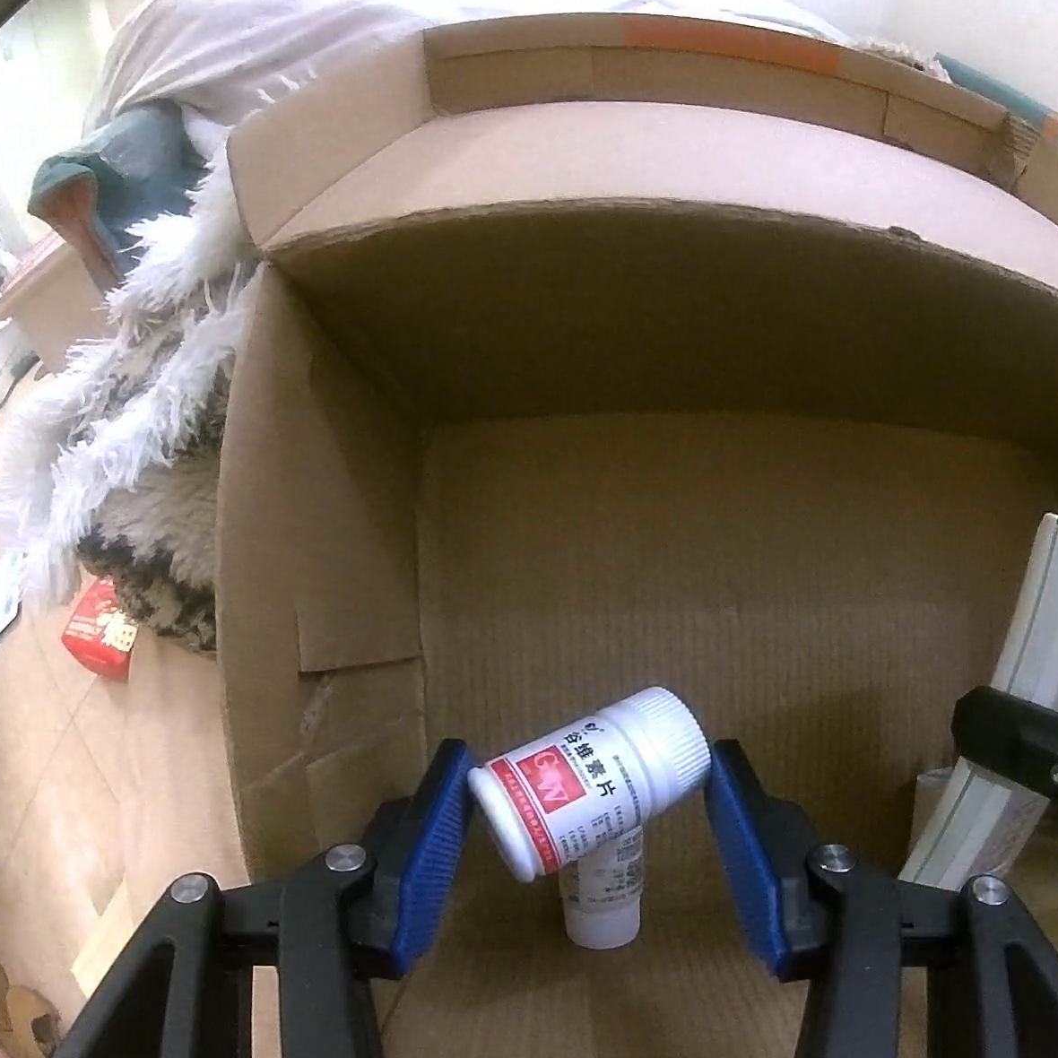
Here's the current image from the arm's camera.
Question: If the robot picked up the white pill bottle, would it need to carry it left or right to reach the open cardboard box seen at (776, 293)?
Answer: right

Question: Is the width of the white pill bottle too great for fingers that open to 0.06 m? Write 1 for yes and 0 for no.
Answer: 0

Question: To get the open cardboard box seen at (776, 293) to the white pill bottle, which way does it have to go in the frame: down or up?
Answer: down

